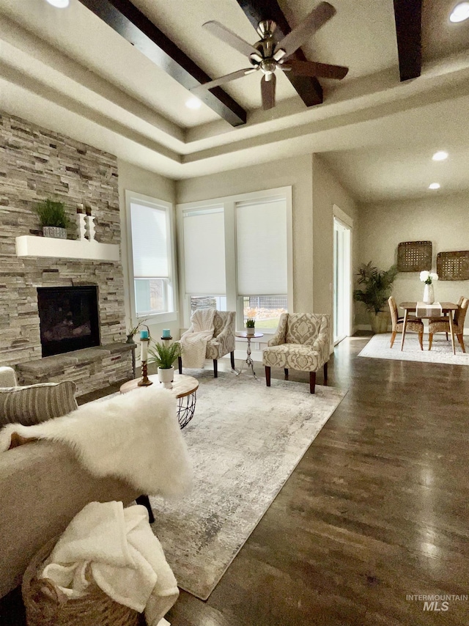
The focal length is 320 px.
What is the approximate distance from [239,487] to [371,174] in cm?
561

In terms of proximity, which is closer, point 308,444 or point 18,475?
point 18,475

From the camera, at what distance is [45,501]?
1.14 metres

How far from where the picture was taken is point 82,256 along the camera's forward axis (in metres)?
3.90

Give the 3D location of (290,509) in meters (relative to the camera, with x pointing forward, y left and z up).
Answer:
(1.86, -0.32, -1.13)

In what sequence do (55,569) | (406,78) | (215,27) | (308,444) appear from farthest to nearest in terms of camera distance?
(406,78)
(308,444)
(215,27)
(55,569)

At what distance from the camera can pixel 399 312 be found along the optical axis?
7.92 m

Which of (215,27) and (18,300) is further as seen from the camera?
(18,300)

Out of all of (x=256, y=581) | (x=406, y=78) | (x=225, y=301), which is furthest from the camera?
(x=225, y=301)

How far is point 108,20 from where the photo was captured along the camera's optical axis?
238 centimetres

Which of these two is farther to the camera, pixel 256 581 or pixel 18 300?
pixel 18 300

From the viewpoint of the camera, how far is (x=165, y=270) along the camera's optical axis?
571 cm

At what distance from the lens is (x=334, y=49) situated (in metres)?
2.92

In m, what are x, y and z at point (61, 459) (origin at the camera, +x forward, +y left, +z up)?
(1.20, 0.64, -0.54)

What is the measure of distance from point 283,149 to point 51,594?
482cm

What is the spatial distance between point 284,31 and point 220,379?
3.59 metres

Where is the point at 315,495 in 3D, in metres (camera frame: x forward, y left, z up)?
(1.98, -0.49, -1.11)

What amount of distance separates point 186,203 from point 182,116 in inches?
70.5

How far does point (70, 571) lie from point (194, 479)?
1188mm

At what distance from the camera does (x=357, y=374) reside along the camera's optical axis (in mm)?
4344

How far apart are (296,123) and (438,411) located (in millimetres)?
3572

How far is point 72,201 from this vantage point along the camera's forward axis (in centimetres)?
406

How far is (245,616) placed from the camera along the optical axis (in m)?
1.28
